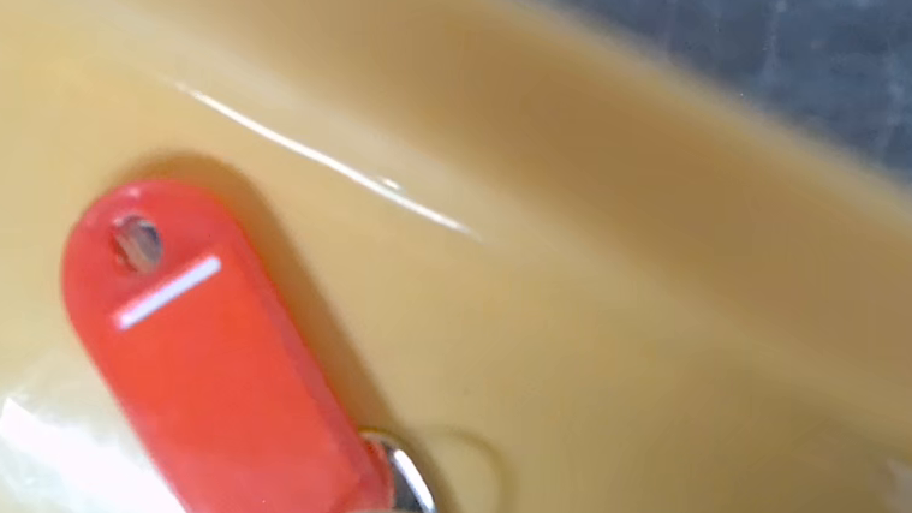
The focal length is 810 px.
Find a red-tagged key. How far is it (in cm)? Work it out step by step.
Position in the image: (261, 453)
Endpoints: (143, 443), (303, 346)
Size in pixels = √((303 - 143)² + (443 - 346)²) = 187 px
Physical size ≈ 2.2 cm
Depth = focal length · physical size / size in pixels = 810 · 2.2 / 187 = 9.5 cm
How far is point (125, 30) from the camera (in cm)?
8.5
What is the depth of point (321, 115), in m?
0.08
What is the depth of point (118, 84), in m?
0.09
